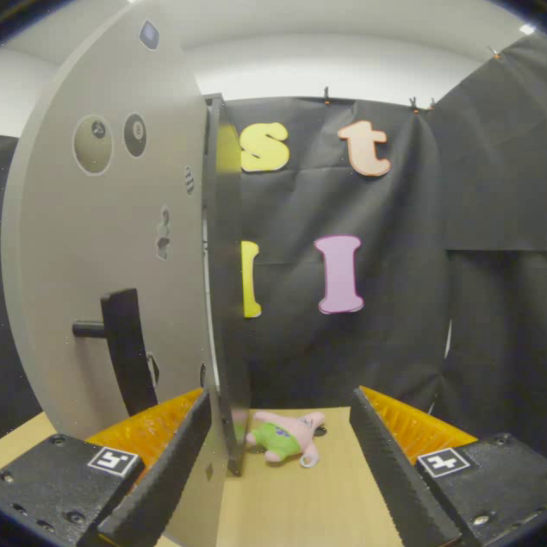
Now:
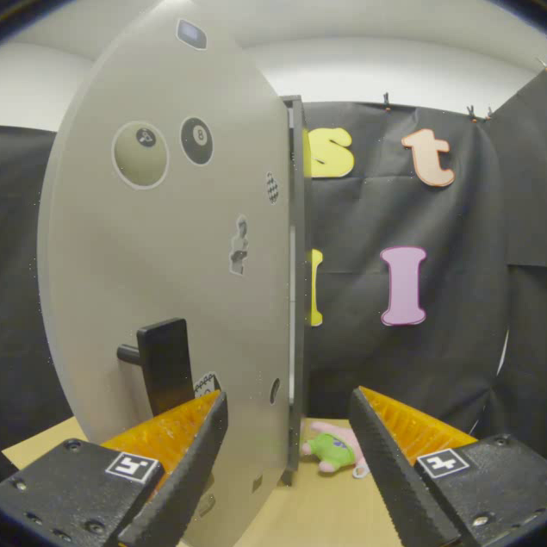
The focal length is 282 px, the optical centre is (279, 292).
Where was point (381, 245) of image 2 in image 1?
[315, 235]
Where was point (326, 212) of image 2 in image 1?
[261, 205]
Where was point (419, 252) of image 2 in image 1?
[354, 241]
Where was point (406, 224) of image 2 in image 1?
[340, 214]
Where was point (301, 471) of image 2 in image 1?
[249, 461]
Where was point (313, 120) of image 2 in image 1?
[250, 115]
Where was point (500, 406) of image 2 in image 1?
[452, 392]
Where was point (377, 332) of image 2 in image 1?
[316, 320]
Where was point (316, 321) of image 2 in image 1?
[253, 313]
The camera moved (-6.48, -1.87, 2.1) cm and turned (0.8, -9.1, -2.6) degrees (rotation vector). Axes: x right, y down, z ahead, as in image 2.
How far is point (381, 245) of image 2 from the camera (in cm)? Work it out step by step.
In image 1: (315, 235)
Lens distortion: too large to triangulate
Estimated depth ~ 90.8 cm
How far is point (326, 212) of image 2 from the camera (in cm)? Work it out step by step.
In image 1: (261, 205)
Lens distortion: too large to triangulate
Estimated depth ~ 93.8 cm
